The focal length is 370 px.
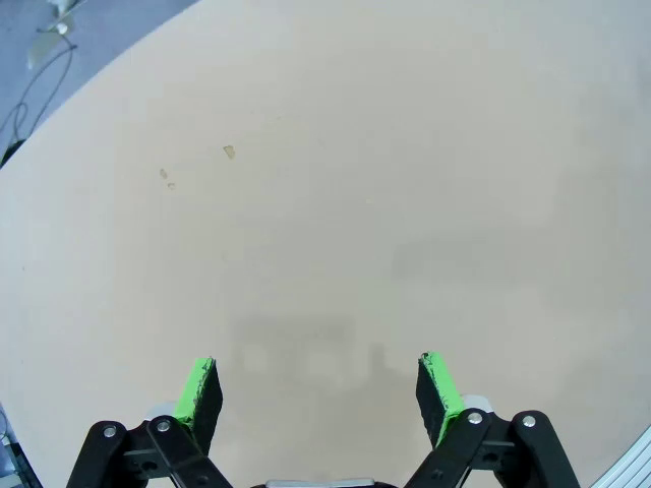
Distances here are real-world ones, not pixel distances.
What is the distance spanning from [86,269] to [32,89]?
1.78 metres

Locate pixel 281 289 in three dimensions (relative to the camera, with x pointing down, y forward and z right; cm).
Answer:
(2.8, 25.3, -3.0)

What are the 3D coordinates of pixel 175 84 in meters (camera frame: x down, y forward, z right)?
(-0.148, 0.291, -0.134)

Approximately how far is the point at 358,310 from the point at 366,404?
0.07 meters

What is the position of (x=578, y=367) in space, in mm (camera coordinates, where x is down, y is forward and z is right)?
(90, 223, 192)

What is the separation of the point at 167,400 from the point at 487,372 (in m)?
0.23

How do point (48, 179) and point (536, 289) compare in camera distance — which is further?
point (48, 179)

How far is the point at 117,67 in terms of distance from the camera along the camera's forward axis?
30.4cm

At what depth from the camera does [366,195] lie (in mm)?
258

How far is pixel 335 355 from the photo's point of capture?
243 millimetres

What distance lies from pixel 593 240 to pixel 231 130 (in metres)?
0.30

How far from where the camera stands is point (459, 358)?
0.23m

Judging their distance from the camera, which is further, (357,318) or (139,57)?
(139,57)

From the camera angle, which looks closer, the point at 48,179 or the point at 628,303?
the point at 628,303

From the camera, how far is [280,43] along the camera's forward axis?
28.7 cm

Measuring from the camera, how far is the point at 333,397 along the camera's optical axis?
0.783ft

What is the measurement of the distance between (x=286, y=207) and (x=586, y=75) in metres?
0.30

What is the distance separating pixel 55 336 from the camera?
0.26 meters

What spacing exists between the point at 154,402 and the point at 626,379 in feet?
1.25

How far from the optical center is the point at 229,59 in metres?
0.29

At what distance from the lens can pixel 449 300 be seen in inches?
9.51
